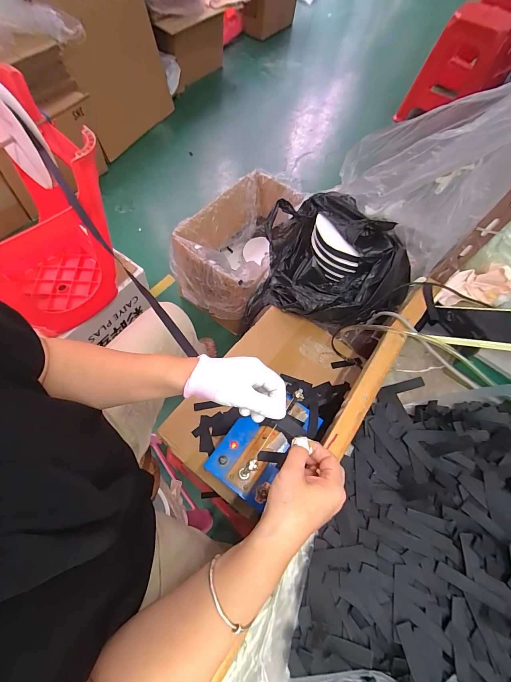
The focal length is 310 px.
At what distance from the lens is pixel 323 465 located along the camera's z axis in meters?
0.332

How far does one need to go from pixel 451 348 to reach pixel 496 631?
0.340 m

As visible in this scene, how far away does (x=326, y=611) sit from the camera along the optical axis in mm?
328

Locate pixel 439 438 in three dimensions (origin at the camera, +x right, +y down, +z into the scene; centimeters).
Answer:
(25.0, 13.9, 43.3)

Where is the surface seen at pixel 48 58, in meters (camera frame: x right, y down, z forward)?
(-0.840, -1.118, 1.256)

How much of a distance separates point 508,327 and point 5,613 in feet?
2.522

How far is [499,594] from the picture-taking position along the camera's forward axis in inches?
13.17

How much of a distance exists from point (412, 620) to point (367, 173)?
26.05 inches

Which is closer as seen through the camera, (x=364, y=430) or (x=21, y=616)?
(x=21, y=616)

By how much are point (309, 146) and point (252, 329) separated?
5.593 feet

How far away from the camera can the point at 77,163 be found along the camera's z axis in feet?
1.724

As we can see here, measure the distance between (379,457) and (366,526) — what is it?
90 millimetres

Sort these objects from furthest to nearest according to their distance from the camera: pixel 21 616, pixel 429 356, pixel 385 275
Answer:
pixel 385 275, pixel 429 356, pixel 21 616

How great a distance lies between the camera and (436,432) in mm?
438

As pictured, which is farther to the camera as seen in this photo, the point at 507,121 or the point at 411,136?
the point at 411,136

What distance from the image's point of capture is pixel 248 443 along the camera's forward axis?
47.5 centimetres

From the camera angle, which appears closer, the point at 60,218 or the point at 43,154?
the point at 43,154

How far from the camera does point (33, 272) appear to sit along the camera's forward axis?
924 mm

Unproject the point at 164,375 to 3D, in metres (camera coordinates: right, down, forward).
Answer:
(-0.109, 0.044, 0.352)

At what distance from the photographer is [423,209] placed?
0.674 metres

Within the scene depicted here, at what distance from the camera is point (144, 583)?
364 mm

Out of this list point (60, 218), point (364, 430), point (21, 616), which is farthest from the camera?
point (60, 218)

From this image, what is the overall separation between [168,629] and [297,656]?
0.161 metres
